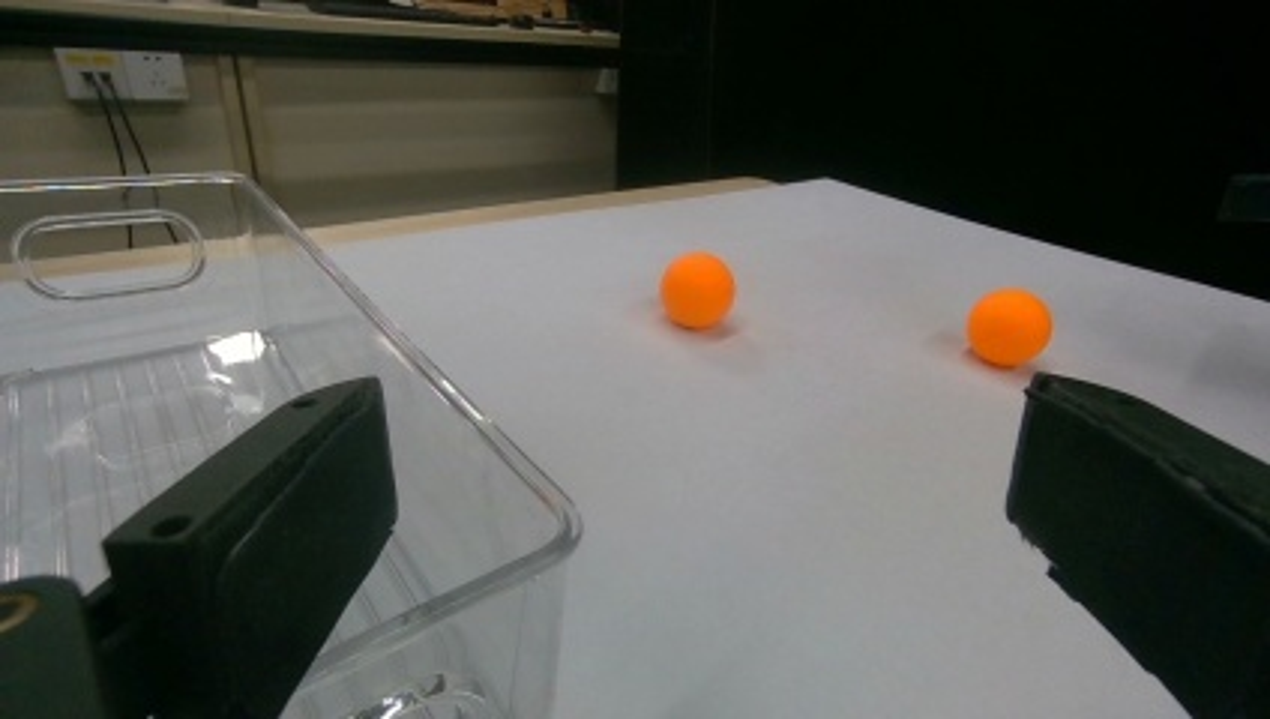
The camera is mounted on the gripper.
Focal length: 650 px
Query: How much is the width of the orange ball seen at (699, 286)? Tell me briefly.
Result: The physical width of the orange ball seen at (699, 286) comes out to 4 cm.
